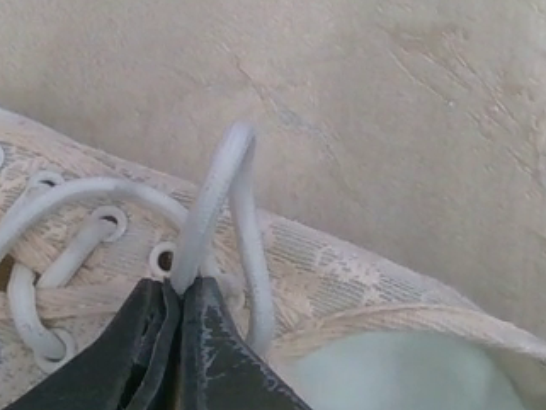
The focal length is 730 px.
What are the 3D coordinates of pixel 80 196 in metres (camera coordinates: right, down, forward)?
(-0.043, -0.002, 0.160)

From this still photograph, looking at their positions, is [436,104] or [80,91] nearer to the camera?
[80,91]

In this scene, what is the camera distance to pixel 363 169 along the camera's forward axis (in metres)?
0.252

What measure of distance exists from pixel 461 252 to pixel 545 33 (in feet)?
0.355

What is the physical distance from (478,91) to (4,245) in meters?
0.193

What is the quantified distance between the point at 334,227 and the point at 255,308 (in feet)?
0.286

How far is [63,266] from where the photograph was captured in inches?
6.11

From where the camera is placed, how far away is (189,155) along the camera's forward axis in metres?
0.232

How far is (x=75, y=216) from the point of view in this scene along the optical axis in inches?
6.32

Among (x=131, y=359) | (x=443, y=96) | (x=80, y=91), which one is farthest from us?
(x=443, y=96)

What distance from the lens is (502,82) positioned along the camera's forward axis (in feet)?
0.938

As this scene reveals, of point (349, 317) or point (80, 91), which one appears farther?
point (80, 91)

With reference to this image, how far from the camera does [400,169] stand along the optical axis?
0.257 meters

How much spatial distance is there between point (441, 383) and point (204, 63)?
12.6cm

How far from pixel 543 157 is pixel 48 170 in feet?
0.628

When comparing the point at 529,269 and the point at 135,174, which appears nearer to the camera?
the point at 135,174

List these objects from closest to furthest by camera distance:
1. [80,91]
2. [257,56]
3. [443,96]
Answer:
[80,91] → [257,56] → [443,96]

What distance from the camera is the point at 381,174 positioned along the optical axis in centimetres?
25.4

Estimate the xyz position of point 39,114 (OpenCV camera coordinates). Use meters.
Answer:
(-0.072, -0.028, 0.219)

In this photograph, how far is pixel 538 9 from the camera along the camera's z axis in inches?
12.02

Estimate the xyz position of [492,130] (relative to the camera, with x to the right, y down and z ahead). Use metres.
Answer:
(0.081, -0.028, 0.277)

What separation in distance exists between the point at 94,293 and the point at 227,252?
3.3cm

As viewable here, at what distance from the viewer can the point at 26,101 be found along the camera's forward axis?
21.9cm
